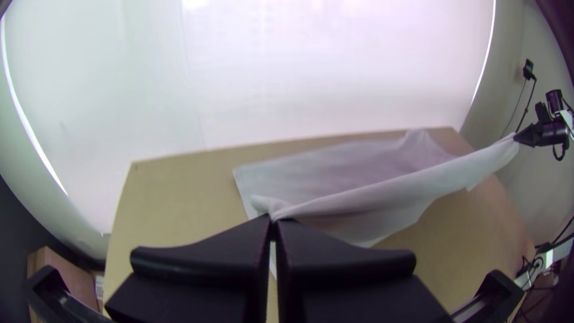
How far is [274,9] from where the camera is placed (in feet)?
1.11

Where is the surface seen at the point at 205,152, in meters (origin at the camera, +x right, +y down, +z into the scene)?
(-0.171, -0.030, 0.503)

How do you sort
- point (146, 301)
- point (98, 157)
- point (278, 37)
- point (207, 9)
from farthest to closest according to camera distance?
point (98, 157) → point (278, 37) → point (207, 9) → point (146, 301)

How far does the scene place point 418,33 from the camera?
1.336 ft

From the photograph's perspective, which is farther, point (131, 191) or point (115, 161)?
point (115, 161)

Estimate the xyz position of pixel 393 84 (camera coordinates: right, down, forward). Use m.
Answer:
(0.368, -0.244, 0.524)

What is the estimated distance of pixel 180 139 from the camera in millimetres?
490

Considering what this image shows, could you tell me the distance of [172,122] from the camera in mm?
454

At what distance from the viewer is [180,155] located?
1.621 feet

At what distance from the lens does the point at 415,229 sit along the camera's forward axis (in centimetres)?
33.8

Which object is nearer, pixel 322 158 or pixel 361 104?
pixel 322 158

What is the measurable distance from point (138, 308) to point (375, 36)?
603mm

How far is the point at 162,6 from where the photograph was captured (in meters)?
0.27

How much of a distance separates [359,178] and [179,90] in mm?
450

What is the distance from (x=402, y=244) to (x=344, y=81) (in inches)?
16.34

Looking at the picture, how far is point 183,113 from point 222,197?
8.75 inches

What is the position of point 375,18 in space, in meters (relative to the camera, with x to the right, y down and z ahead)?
(0.254, -0.365, 0.376)

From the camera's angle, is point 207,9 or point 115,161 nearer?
point 207,9

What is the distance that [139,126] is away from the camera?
431 millimetres

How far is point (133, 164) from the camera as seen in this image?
469 millimetres

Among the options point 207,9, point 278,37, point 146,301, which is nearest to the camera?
point 146,301

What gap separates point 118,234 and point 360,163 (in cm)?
56.9

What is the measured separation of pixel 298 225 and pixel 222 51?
1.357 ft
